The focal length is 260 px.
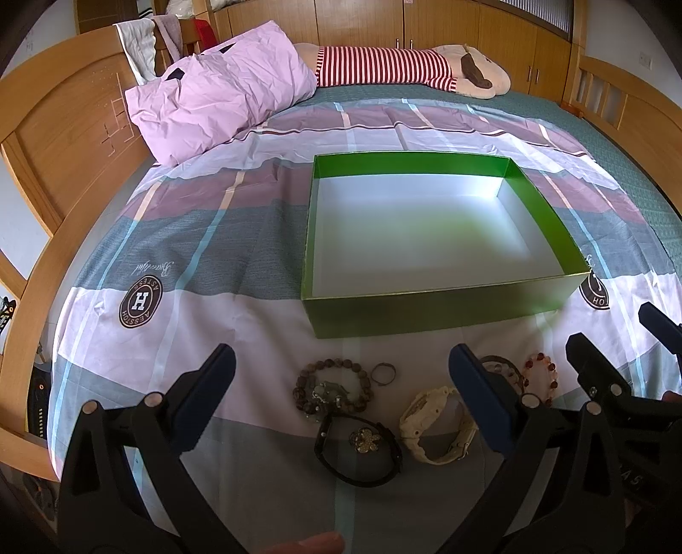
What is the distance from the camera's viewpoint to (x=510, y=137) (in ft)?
1.57

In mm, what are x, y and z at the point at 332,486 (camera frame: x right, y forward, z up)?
(-7, 156, -170)

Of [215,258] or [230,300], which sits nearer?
[230,300]

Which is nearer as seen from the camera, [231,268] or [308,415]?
[308,415]

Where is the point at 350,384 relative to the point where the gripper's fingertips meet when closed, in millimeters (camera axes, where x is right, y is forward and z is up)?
(8, 80, -62)

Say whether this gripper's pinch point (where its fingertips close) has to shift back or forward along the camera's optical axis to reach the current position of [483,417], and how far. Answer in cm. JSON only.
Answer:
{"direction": "back", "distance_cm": 5.9}

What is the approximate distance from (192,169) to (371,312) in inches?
19.88

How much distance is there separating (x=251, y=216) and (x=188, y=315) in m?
0.17

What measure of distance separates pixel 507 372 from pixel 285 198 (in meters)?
0.36

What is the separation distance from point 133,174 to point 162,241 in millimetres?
351

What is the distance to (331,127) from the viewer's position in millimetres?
528

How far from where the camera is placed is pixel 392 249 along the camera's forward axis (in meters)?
0.30

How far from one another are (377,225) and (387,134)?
29.3 centimetres

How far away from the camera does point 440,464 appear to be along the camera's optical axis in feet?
0.52

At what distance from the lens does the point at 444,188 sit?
0.34 m

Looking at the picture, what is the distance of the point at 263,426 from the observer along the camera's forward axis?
18.8cm

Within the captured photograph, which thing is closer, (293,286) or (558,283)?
(558,283)

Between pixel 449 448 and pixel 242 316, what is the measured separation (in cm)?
23.3

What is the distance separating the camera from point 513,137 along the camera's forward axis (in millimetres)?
475

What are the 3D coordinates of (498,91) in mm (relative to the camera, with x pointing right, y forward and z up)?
(632, 727, 725)

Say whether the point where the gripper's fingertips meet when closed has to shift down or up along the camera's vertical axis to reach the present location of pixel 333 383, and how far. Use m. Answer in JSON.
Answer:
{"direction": "down", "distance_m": 0.059}

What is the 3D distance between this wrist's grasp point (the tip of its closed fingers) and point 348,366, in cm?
10.0

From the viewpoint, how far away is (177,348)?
23.5 cm

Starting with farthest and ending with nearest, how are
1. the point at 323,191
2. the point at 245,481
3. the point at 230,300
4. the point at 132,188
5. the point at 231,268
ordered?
1. the point at 132,188
2. the point at 323,191
3. the point at 231,268
4. the point at 230,300
5. the point at 245,481

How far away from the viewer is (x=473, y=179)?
324 millimetres

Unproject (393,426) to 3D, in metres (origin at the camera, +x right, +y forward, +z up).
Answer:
(0.043, 0.184, -0.127)

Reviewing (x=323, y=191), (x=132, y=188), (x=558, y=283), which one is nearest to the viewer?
(x=558, y=283)
